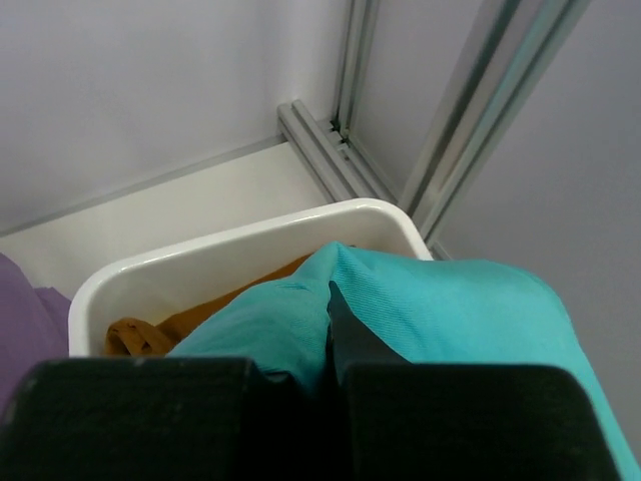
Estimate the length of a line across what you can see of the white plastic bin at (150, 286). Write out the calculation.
True size ≈ 27.1 cm
Edges: (69, 319), (410, 220)
Apparent size = √((410 − 69)² + (319 − 220)²) = 355 px
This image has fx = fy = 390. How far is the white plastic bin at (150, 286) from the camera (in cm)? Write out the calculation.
Depth = focal length × true size / apparent size = 390 × 27.1 / 355 = 29.8 cm
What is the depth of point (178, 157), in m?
0.555
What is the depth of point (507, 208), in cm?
42.6
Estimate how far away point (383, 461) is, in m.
0.028
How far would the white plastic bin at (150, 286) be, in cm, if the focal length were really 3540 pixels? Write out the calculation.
Depth = focal length × true size / apparent size = 3540 × 27.1 / 355 = 270.2 cm
